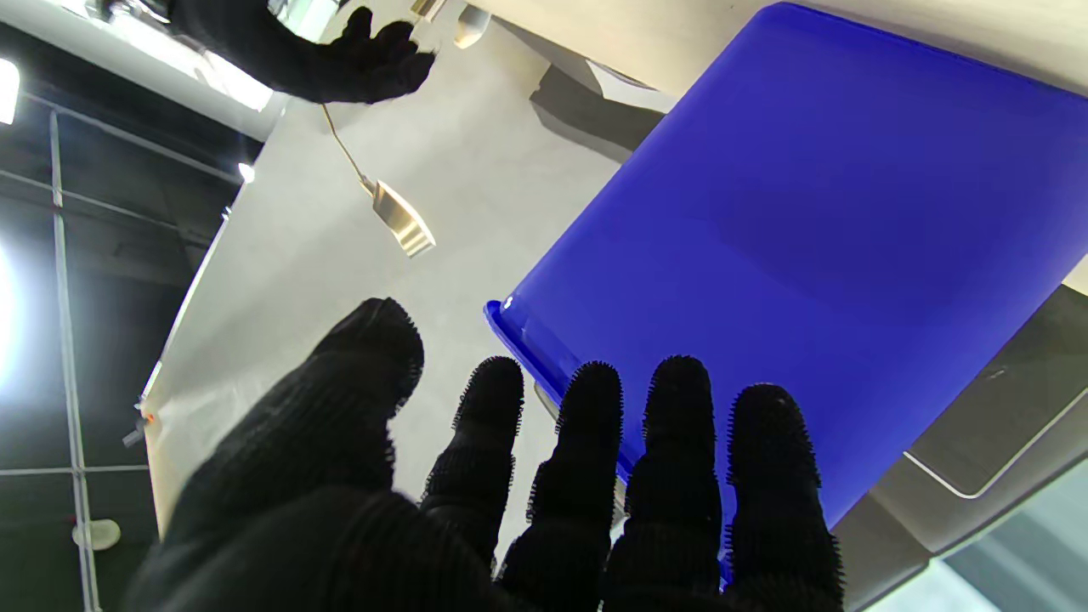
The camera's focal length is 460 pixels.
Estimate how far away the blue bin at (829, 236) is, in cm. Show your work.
Real size ≈ 19.7 cm
Edges: (668, 115), (962, 388)
Apparent size = √((962 − 668)² + (388 − 115)²) = 401 px
Depth = focal length × real size ÷ apparent size = 460 × 19.7 ÷ 401 = 22.6 cm
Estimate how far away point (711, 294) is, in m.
0.24
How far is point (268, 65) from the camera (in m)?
0.29
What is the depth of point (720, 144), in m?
0.25
